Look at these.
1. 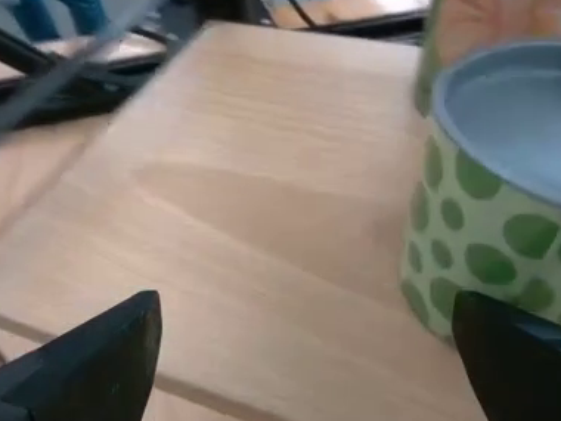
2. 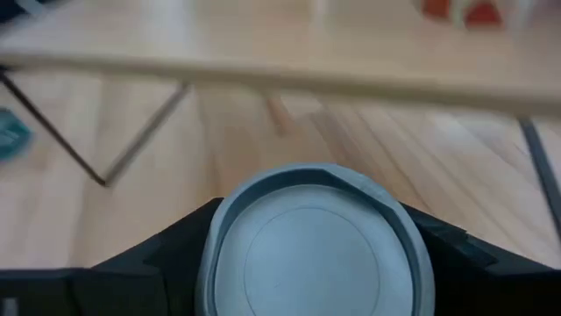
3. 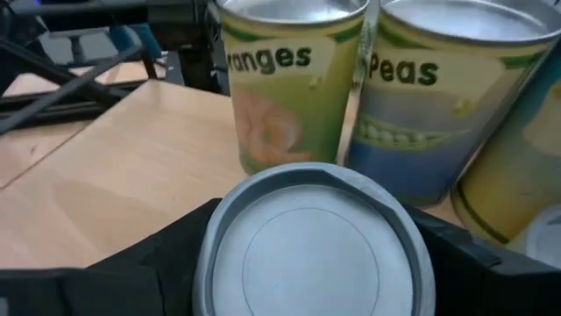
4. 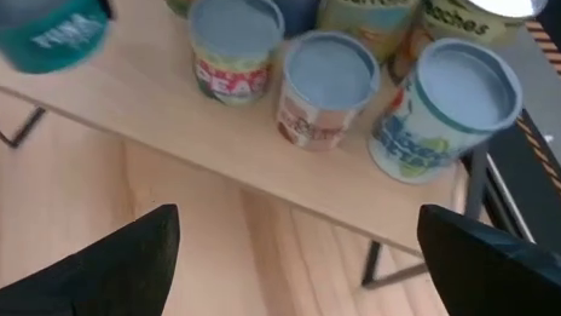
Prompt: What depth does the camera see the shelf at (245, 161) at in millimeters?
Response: 279 millimeters

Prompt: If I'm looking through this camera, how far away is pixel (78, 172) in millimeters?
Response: 403 millimeters

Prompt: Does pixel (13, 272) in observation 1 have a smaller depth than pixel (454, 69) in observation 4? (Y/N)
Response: Y

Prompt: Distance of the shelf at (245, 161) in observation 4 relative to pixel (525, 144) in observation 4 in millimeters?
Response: 1566 millimeters

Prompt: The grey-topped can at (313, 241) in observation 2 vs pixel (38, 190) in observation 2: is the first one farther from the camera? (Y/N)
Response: N

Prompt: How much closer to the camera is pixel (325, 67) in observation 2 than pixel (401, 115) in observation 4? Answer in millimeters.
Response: 127 millimeters

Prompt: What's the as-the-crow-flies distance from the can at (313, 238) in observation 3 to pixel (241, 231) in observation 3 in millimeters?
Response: 20 millimeters

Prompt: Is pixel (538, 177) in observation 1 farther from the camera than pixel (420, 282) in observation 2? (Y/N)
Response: Y

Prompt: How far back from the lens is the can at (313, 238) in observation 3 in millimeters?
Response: 79 millimeters

